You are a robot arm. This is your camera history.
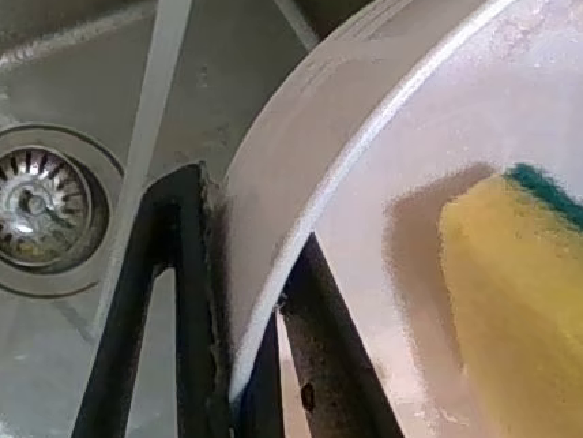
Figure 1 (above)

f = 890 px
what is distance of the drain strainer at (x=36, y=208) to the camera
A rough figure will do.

543 millimetres

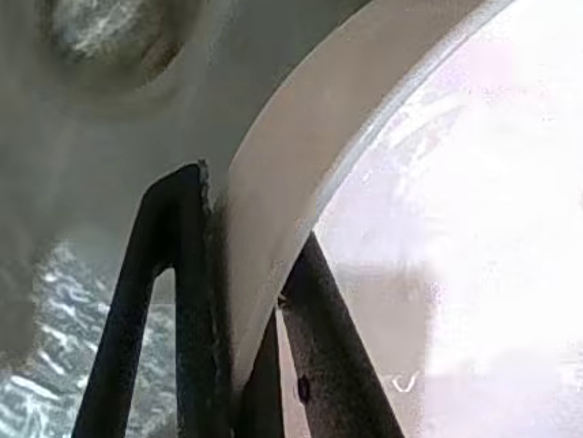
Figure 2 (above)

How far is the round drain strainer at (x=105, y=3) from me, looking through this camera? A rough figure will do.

484 millimetres

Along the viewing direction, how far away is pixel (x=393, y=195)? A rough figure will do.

162 millimetres

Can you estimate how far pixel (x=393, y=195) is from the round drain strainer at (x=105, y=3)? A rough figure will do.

362 millimetres

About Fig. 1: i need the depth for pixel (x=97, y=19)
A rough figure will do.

597 millimetres

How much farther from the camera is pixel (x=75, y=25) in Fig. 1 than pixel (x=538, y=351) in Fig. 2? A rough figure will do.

407 millimetres

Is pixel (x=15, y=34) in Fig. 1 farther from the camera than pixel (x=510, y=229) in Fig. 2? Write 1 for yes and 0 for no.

1

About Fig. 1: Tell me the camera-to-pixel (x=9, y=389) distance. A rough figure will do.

495 millimetres

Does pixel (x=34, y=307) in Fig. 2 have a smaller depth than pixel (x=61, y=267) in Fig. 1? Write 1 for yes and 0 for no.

1

